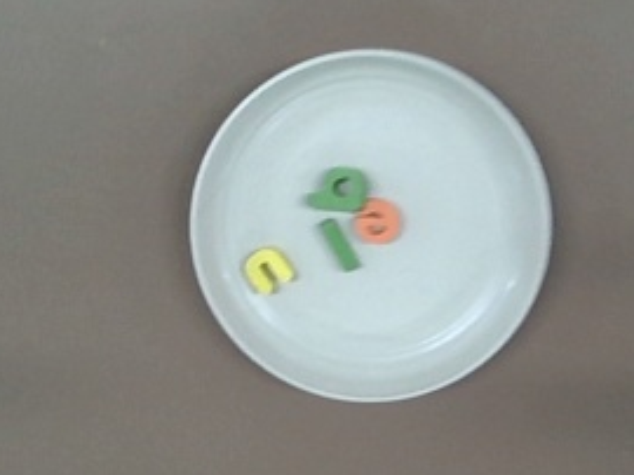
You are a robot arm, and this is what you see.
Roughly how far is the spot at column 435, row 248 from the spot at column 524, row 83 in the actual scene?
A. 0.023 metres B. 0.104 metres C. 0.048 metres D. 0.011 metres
B
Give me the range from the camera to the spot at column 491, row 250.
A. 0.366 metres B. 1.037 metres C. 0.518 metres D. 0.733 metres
C
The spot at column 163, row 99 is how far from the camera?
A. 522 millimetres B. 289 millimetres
A
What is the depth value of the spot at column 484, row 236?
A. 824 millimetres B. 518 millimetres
B
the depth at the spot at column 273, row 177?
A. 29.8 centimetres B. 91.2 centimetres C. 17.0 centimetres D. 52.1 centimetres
D
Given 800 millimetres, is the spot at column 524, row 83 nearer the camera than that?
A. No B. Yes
B
